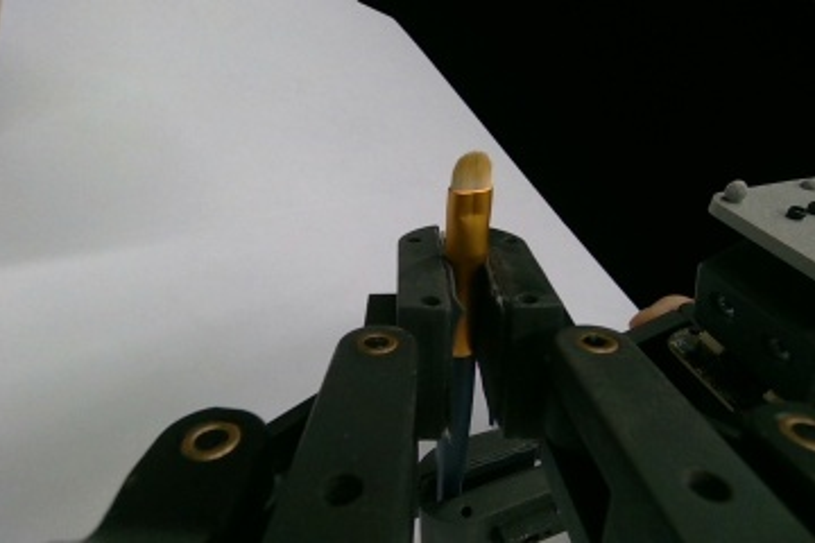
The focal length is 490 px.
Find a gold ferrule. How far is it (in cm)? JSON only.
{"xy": [469, 202], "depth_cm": 9.7}
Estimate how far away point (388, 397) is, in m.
0.063
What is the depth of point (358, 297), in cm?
24.9
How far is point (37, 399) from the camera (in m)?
0.140
